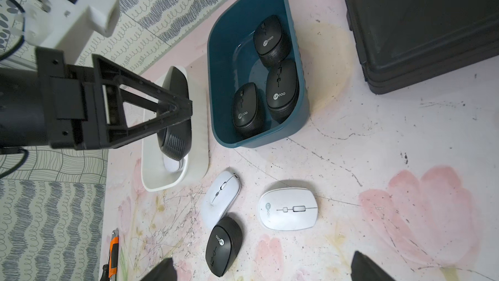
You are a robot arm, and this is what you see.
- Pulling the black case at column 430, row 42 to centre it in the picture: is the leading edge its right or left side?
= left
- Which half of the picture would contain the part of the black case at column 430, row 42, right or left, after a flip that keeps the left and right edges where they are?
= right
